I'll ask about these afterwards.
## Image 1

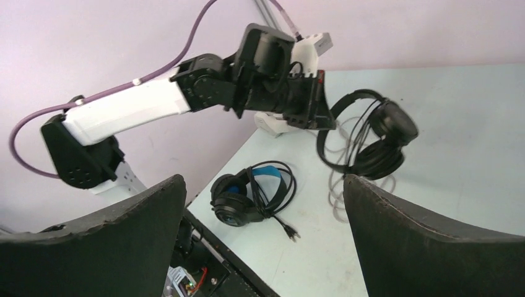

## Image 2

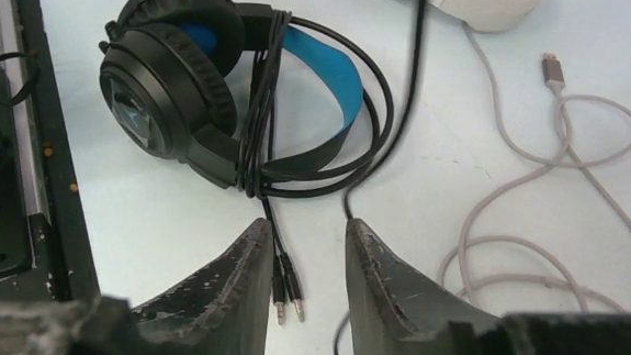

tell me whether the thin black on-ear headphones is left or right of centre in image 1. Right
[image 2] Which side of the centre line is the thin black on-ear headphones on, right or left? Left
